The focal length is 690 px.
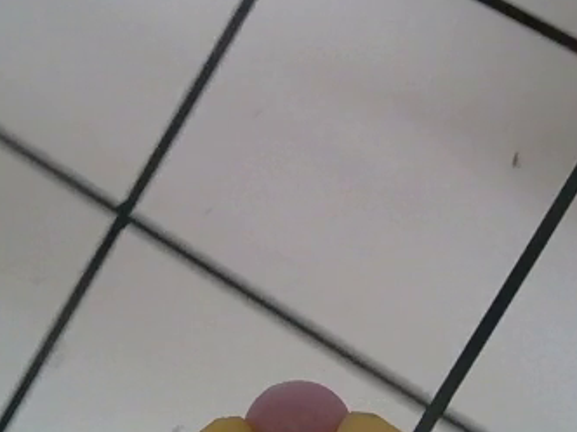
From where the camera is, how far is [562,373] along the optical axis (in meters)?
0.175

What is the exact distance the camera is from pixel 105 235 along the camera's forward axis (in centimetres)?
19.4

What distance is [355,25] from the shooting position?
18.5 cm

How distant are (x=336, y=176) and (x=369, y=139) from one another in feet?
0.043

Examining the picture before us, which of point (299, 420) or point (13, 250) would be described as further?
point (13, 250)

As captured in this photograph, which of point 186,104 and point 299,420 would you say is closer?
point 299,420

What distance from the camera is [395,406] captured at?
18.1 centimetres

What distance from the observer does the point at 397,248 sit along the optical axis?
182 mm

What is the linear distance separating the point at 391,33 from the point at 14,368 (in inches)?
5.59

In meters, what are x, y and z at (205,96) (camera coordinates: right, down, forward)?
(-0.023, -0.033, 0.191)

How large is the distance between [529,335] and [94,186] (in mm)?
125

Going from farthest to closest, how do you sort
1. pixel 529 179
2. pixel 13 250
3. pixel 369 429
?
1. pixel 13 250
2. pixel 529 179
3. pixel 369 429

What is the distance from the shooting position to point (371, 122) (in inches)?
7.24

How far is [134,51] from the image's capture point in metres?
0.194

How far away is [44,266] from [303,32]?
0.324ft

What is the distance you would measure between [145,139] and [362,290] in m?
0.073

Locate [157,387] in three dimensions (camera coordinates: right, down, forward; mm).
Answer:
(-36, 48, 190)

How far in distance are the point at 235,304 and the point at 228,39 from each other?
7.3 centimetres

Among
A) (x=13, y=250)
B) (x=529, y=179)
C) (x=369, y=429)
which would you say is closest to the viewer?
(x=369, y=429)

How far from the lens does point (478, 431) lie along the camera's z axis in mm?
178

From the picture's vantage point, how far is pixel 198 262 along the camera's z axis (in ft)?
0.622

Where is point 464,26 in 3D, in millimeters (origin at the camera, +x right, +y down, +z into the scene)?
(47, -50, 181)

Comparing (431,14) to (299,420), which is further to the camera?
(431,14)
